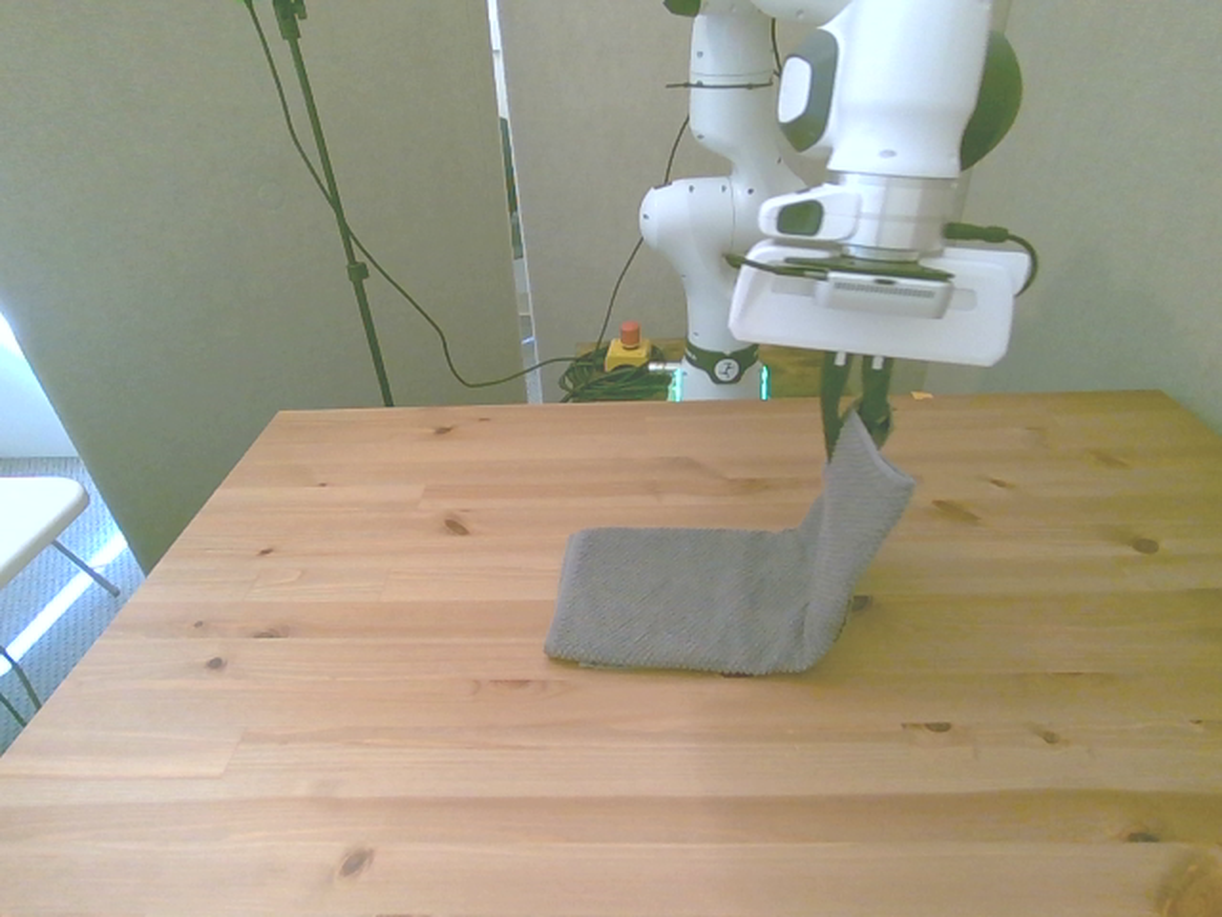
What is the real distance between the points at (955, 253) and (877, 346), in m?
0.08
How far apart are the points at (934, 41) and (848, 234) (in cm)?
11.8
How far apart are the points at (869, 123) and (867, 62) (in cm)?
3.6
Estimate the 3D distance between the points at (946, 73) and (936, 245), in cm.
10.5
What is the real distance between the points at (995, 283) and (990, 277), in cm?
0.6
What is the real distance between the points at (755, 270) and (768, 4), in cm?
32.7
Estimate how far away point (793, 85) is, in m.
0.55
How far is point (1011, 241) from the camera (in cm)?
51.4
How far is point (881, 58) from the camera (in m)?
0.46
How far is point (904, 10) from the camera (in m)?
0.45
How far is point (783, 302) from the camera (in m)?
0.55
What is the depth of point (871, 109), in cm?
47.5
